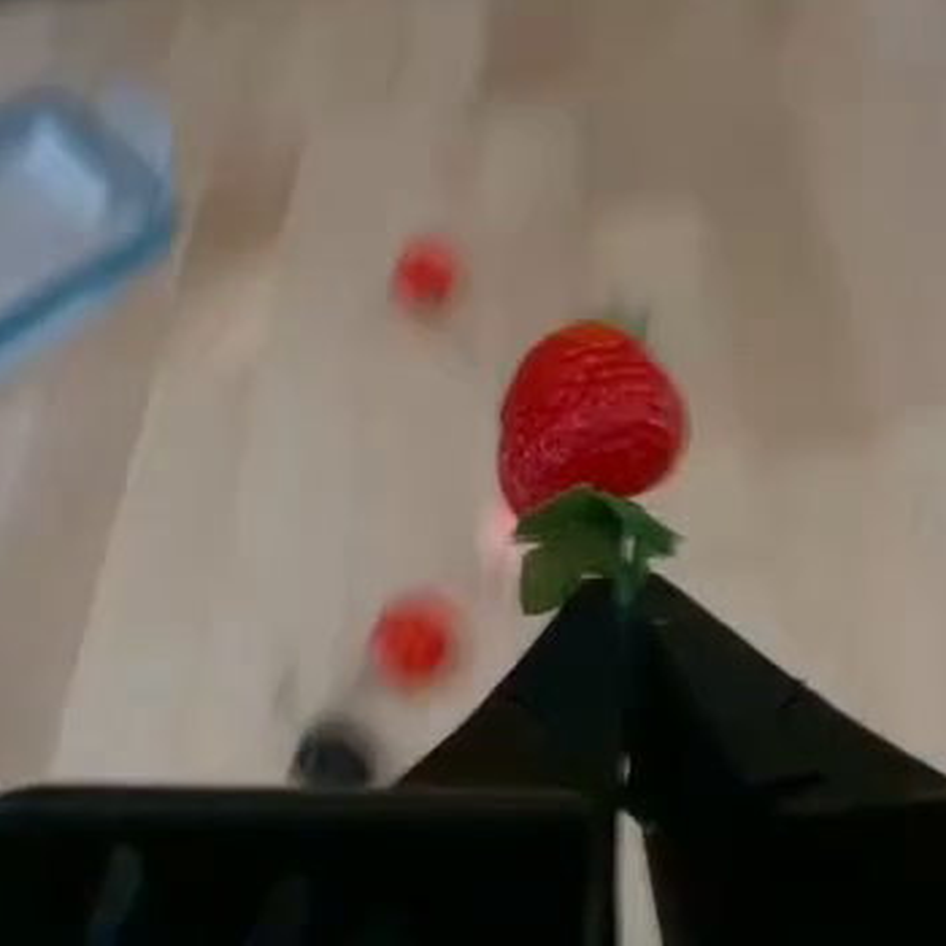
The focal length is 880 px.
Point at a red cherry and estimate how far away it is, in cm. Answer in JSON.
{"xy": [417, 620], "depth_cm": 27.1}
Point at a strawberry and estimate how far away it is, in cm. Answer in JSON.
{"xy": [590, 417], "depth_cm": 11.0}
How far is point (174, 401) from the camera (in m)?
0.359
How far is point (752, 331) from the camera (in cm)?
33.4
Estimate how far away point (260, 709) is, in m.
0.280
